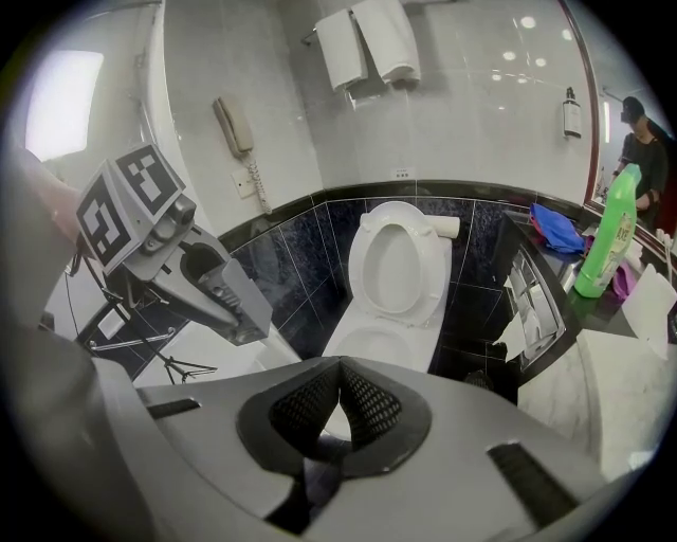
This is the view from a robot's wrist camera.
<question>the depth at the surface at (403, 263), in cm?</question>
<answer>53.7 cm</answer>
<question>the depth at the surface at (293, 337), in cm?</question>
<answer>77.9 cm</answer>
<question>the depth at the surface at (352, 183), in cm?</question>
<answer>68.0 cm</answer>
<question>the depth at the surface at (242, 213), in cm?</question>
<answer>46.9 cm</answer>
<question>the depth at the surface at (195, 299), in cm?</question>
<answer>11.8 cm</answer>
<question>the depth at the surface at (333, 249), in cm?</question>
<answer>94.7 cm</answer>
